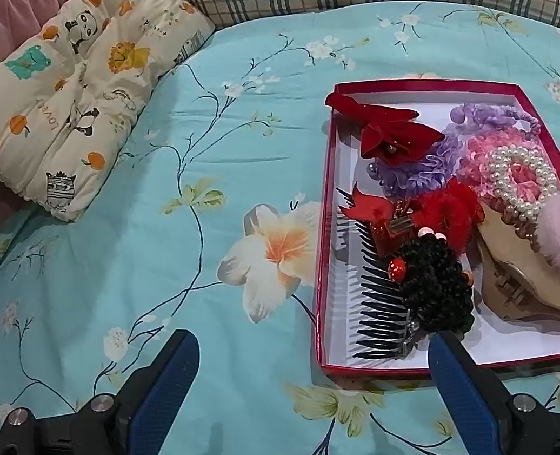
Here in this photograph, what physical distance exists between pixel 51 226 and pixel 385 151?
41.7 cm

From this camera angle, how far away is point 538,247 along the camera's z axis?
0.563 ft

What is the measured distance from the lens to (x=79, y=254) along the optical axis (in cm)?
32.2

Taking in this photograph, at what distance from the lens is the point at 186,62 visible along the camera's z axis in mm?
474

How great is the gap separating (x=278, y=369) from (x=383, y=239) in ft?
0.342

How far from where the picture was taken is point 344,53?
383mm

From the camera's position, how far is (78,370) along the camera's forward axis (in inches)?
9.12

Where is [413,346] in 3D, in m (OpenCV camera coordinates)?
(0.083, 0.075, 0.188)

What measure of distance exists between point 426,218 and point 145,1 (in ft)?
1.758

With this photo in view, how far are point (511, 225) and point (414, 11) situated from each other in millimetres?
366

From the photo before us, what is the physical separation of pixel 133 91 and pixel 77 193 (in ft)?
0.613

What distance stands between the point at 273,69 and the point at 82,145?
270 millimetres

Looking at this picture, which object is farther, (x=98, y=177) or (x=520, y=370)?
(x=98, y=177)

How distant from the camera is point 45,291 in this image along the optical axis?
0.300 m

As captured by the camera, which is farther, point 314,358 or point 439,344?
point 314,358

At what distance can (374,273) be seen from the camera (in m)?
0.194

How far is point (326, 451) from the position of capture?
0.153 m

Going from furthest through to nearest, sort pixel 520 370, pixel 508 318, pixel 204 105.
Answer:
1. pixel 204 105
2. pixel 508 318
3. pixel 520 370

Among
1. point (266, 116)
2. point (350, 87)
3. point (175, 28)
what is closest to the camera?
point (350, 87)

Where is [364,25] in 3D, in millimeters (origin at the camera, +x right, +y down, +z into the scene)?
(111, -287, 400)

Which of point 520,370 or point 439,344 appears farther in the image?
point 520,370

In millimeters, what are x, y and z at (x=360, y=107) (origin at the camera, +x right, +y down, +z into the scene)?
(76, -117, 302)

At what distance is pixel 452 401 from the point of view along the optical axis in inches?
3.22
